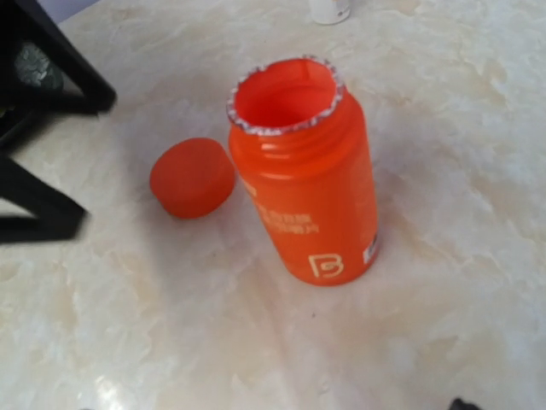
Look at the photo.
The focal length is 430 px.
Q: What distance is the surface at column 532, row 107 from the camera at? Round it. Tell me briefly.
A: About 24 centimeters.
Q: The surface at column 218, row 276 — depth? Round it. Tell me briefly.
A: Close to 23 centimeters.
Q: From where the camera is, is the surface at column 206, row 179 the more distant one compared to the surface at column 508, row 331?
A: Yes
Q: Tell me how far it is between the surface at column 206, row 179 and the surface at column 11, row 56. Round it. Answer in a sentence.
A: They're about 13 centimeters apart.
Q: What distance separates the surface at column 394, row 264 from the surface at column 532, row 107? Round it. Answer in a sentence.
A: That's roughly 14 centimeters.
